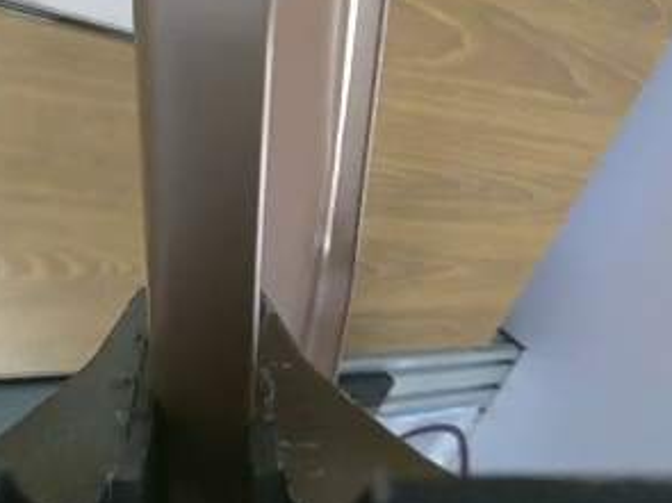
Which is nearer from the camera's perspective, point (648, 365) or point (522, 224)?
point (522, 224)

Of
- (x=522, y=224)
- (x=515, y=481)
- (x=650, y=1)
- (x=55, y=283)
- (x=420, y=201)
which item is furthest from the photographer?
(x=522, y=224)

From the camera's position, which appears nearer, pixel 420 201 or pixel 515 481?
pixel 515 481

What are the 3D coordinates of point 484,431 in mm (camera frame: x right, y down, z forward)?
(145, 179, 935)

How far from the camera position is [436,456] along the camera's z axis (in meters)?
0.912

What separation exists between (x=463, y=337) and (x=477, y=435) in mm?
162

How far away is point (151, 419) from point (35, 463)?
0.068ft

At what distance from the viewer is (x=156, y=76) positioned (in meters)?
0.080

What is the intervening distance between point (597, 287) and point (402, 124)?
35.9 cm

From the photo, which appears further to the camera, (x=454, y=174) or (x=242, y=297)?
(x=454, y=174)

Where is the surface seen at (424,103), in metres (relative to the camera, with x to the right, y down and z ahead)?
(0.056, -0.096, 0.584)

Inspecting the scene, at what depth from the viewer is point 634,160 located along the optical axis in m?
0.834

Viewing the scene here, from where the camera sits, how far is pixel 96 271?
46.6 cm

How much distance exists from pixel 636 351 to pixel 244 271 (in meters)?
0.802

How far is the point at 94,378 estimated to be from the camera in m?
0.099

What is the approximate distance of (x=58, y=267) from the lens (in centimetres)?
44.4

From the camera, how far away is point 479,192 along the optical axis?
2.286ft

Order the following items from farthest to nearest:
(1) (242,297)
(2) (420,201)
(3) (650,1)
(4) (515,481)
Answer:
(3) (650,1) → (2) (420,201) → (1) (242,297) → (4) (515,481)

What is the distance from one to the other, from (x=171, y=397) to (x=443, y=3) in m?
0.479

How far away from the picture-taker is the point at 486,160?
67.8 cm

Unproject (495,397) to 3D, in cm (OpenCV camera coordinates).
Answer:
(15.5, 14.4, 92.7)

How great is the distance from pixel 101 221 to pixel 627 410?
0.569m

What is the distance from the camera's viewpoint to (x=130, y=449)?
0.084m
